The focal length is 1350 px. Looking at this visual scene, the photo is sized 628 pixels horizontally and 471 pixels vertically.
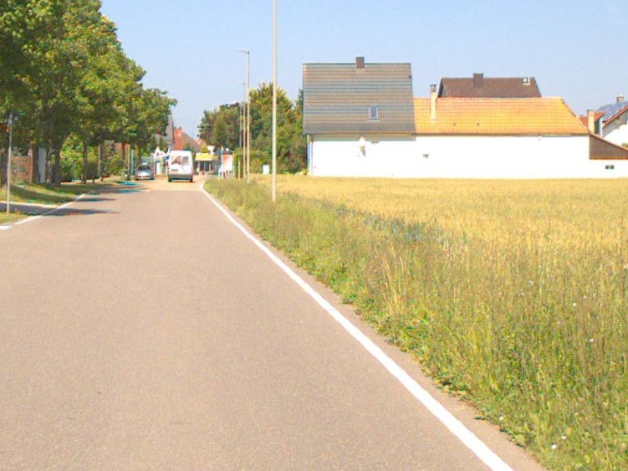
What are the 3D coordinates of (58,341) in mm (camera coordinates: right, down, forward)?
(-2195, 869, 11499)

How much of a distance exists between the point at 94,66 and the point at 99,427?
5932 centimetres

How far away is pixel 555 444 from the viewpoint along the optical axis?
7.51 meters

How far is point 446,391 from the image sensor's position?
952cm

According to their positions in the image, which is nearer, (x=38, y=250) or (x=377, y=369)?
(x=377, y=369)

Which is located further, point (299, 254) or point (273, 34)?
point (273, 34)

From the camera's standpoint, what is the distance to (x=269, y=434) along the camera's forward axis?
785 cm

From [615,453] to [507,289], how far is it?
266cm

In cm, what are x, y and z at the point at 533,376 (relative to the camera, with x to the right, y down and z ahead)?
(130, 80, 825)

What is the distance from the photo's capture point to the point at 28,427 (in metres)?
7.79

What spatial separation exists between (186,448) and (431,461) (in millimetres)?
1306

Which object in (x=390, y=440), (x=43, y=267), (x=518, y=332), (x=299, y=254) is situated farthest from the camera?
(x=299, y=254)

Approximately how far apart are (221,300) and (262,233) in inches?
586

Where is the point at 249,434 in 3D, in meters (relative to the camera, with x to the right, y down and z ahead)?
(-0.38, 1.10, 7.88)

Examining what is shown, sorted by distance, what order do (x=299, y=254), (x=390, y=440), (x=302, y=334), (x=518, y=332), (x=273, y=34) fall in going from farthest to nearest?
(x=273, y=34) > (x=299, y=254) > (x=302, y=334) > (x=518, y=332) > (x=390, y=440)

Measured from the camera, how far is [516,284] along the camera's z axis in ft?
30.5

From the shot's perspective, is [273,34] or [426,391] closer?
[426,391]

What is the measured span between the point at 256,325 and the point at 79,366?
2962mm

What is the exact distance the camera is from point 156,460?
711 centimetres

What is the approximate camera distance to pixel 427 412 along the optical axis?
8.74 m

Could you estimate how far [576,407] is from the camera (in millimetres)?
7694

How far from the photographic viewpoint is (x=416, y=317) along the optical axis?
11.9 metres

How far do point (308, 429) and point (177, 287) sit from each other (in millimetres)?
9101
